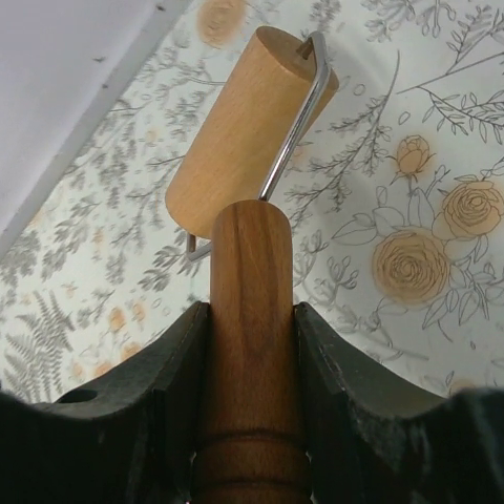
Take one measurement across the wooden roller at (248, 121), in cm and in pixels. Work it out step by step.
True size ≈ 9.5 cm
Edges: (191, 232), (293, 37)
Size in pixels = √((293 - 191)² + (232 - 37)²) = 220 px
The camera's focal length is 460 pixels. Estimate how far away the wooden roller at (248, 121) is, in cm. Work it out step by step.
Depth = focal length × true size / size in pixels = 460 × 9.5 / 220 = 19.9 cm
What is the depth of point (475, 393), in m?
0.03
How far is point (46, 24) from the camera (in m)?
0.30
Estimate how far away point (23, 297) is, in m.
0.44
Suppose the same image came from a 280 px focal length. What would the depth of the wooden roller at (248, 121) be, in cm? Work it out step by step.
Depth = focal length × true size / size in pixels = 280 × 9.5 / 220 = 12.1 cm
